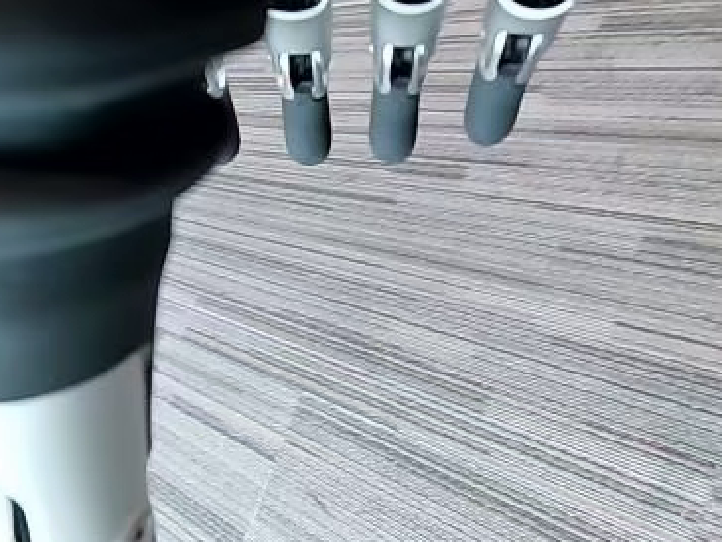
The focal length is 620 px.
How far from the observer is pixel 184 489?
0.818m

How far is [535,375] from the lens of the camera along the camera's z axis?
645 millimetres

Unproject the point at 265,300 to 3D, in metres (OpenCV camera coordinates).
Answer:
(-0.132, 0.040, 0.848)

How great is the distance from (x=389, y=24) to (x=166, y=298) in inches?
34.69

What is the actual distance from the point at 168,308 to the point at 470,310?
19.08 inches

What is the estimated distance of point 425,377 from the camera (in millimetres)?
701

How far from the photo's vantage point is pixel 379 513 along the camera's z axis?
2.229 feet

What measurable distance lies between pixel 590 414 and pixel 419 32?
549mm

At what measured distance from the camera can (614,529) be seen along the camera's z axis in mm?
574

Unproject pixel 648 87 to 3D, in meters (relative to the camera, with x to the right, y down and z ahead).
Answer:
(0.284, -0.185, 0.677)

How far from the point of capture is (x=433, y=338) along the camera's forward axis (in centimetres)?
70.9

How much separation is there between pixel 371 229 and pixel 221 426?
0.331 meters

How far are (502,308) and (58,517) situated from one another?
638 mm

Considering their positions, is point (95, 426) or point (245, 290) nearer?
point (95, 426)

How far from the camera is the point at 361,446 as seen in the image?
2.337 ft

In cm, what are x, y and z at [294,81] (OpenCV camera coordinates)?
(-1.6, -4.7, 15.3)

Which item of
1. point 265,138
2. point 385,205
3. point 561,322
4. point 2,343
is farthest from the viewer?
point 265,138

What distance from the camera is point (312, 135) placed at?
0.589 ft

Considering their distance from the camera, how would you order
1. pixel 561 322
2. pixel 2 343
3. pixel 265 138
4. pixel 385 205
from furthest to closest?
pixel 265 138 → pixel 385 205 → pixel 561 322 → pixel 2 343

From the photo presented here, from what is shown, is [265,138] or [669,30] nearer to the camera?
[669,30]

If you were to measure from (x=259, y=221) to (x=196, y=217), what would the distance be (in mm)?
138

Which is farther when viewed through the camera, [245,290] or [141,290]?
[245,290]

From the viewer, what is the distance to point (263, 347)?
82.5 centimetres
